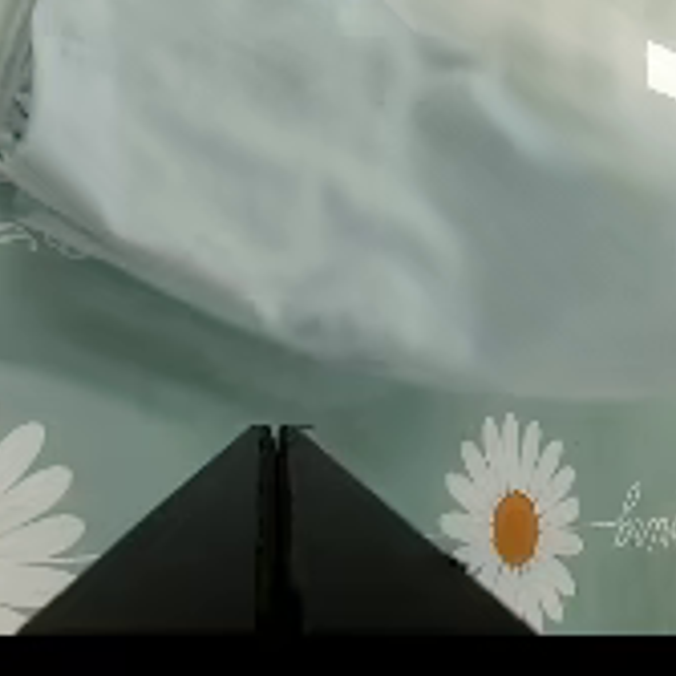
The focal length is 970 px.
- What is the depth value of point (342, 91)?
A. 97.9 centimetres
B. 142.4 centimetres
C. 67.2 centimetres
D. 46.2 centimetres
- D
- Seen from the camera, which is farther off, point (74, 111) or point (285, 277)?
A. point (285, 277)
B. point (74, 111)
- A
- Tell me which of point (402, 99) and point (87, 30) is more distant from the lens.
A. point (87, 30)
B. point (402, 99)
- B
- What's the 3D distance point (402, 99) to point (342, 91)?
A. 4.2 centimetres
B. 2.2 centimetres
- A
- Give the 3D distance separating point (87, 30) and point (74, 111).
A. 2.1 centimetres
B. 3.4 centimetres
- B
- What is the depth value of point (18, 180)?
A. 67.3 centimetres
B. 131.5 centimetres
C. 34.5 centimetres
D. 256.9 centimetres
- C
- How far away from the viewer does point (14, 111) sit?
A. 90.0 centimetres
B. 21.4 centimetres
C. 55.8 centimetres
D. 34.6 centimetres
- D
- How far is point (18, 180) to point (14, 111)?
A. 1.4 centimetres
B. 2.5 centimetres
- B
